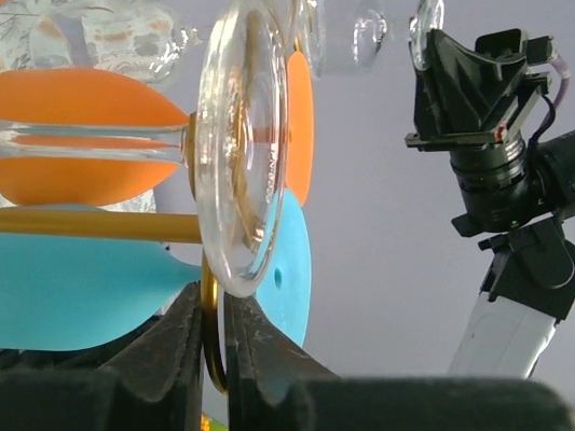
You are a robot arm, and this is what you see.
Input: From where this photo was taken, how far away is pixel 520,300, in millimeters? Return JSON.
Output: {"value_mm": 420}
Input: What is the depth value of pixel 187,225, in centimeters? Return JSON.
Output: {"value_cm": 14.9}
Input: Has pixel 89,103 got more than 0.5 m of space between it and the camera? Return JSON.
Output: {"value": false}
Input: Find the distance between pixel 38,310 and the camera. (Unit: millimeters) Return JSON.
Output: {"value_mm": 205}
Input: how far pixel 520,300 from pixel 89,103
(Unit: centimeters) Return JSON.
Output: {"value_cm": 37.9}
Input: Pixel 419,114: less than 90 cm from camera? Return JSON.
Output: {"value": true}
